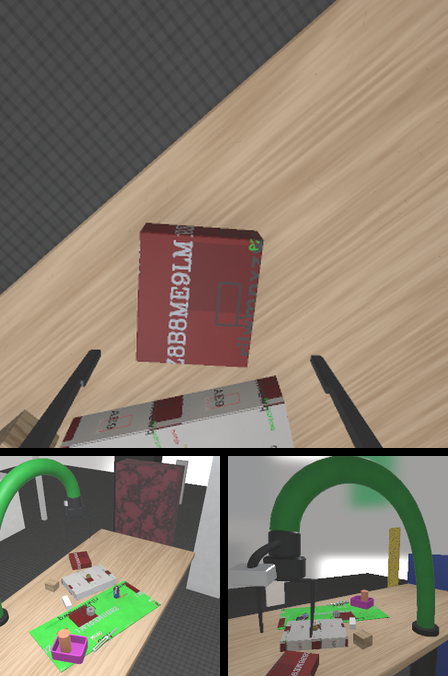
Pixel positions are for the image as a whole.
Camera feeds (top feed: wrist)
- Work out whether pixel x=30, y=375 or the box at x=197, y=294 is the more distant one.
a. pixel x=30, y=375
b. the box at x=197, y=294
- a
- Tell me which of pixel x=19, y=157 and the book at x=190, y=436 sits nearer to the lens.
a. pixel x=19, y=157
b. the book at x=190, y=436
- b
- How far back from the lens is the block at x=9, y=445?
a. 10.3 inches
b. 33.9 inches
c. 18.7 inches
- a
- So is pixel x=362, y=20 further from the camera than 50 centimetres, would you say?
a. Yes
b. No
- b
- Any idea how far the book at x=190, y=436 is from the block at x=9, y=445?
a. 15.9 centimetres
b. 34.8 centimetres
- a
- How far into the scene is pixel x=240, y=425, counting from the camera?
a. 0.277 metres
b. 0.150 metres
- a
